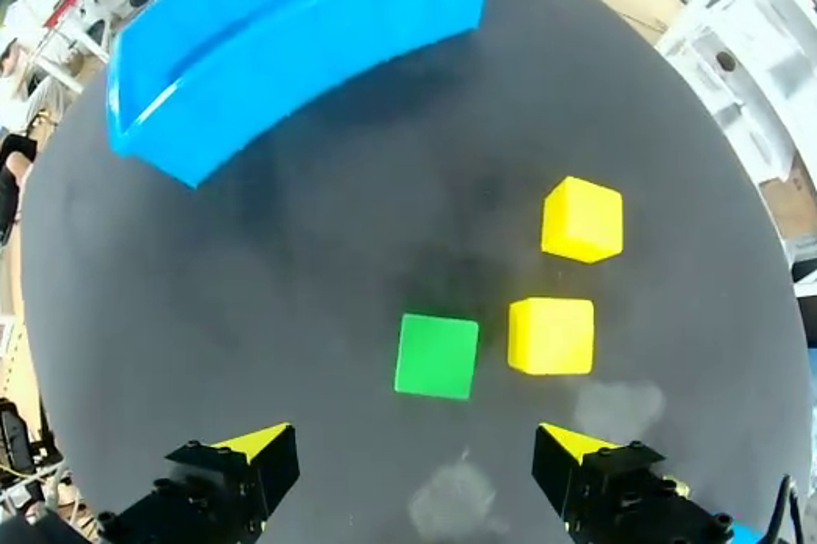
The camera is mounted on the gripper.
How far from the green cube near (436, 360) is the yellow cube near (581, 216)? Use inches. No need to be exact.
Roughly 3 in.

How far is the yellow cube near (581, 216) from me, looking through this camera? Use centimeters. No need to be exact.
Around 12 cm.

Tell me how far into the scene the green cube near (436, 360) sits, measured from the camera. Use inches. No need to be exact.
5 in, roughly.

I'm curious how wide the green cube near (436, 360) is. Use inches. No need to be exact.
1 in

